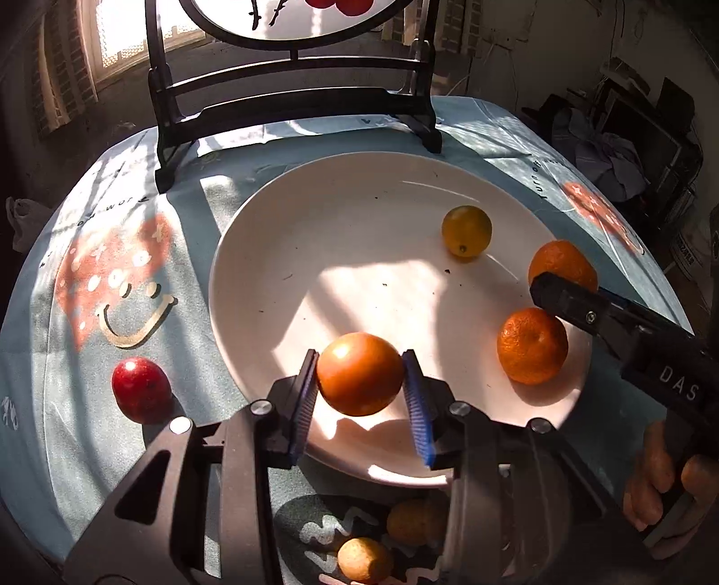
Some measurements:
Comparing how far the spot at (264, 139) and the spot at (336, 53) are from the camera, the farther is the spot at (336, 53).
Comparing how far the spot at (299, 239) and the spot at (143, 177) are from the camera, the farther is the spot at (143, 177).
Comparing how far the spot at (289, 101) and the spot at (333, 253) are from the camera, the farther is the spot at (289, 101).
